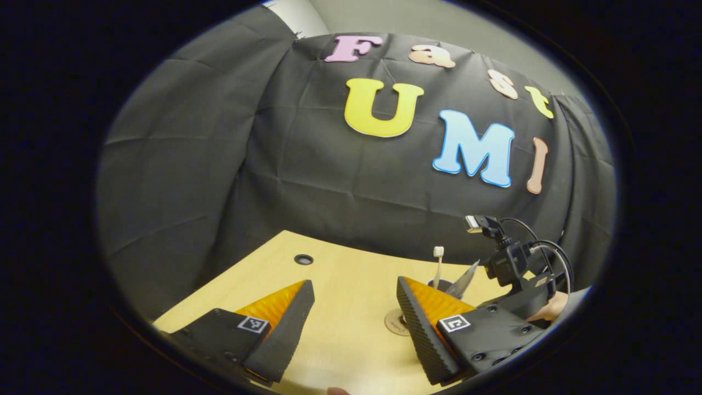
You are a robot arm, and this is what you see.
Which one's nearer, the light wooden desktop at (339, 279) or the point at (408, 176)?
the light wooden desktop at (339, 279)
how far away is the point at (380, 286) from the camera in this shot
Measure in cm.
47 cm
How far off is the point at (212, 135) from whoever took this picture, in cm?
59 cm
Which would the camera see as farther away: the round cork coaster at (393, 323) or the point at (300, 163)?
the point at (300, 163)
At what distance from the camera does the point at (429, 102) appear, in cm?
67 cm
